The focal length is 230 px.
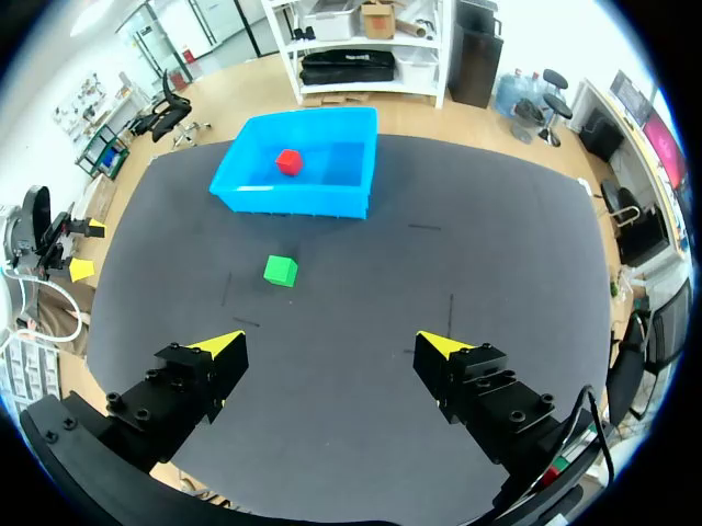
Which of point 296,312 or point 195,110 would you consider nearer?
point 296,312

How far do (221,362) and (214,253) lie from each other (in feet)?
1.021

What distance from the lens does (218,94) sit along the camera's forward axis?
2.033m

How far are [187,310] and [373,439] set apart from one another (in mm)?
328

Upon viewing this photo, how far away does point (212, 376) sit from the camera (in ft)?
0.207

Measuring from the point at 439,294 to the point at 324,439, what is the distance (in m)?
0.231

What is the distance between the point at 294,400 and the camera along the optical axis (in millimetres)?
242

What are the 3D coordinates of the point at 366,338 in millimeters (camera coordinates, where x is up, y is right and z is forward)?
(-97, 33, 259)

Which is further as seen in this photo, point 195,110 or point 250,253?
point 195,110

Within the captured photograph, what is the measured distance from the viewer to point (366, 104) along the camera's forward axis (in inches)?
58.01

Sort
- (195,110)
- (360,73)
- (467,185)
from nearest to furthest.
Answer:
(467,185) → (360,73) → (195,110)

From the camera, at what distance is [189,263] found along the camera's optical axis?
1.111 ft

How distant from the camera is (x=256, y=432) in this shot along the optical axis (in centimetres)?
22.8

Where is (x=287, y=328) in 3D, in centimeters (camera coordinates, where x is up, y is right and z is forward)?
(-9.2, -6.3, 27.7)

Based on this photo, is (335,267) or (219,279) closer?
(335,267)

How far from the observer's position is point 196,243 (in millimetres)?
351

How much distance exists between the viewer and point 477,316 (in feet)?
0.799

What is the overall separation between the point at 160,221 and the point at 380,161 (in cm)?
45.7

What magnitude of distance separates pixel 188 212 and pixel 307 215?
258 millimetres

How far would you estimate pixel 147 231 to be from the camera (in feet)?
1.268

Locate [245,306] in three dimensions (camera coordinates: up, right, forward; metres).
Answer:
(-0.070, -0.128, 0.297)

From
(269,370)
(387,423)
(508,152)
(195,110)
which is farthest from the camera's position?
(195,110)

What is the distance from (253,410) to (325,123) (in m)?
0.439
